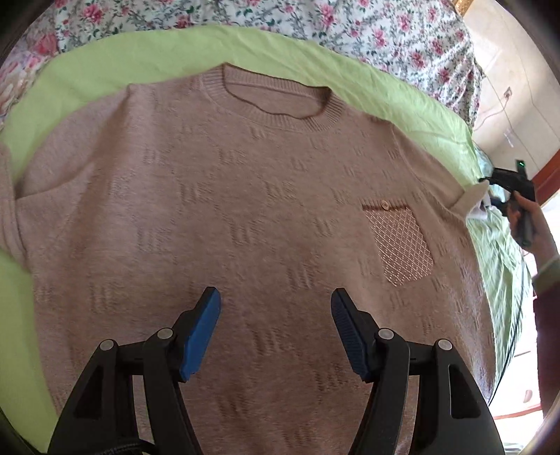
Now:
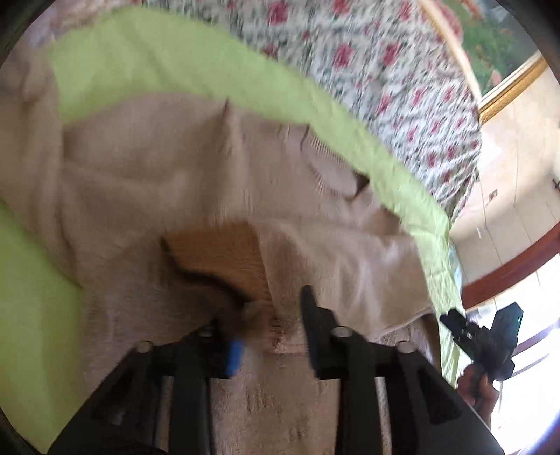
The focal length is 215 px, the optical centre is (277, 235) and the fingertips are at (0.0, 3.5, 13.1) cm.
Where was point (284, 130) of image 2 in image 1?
[197, 79]
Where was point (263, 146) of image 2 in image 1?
[175, 102]
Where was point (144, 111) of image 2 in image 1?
[60, 133]
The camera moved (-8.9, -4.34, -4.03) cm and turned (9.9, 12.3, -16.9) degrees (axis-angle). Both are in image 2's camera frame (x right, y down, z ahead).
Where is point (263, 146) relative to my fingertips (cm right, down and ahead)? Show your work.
In image 1: (175, 102)
Lens distortion: too large to triangulate
Depth: about 21.5 cm
Right of the camera: about -1.5 cm
Down from the camera: about -9.5 cm
From the fingertips = (right, down, depth) - fingertips = (-1.5, -9.5, 21.5) - (0.0, 3.5, 13.1) = (-1.5, -13.0, 8.4) cm
Between the fingers? no
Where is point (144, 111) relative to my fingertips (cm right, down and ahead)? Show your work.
In image 1: (60, 133)
Lens distortion: too large to triangulate
Depth: about 14.6 cm
Right of the camera: about -12.4 cm
Down from the camera: about -11.5 cm
From the fingertips = (right, down, depth) - fingertips = (-12.4, -11.5, 14.6) - (0.0, 3.5, 13.1) = (-12.4, -15.0, 1.5) cm
Between the fingers? no
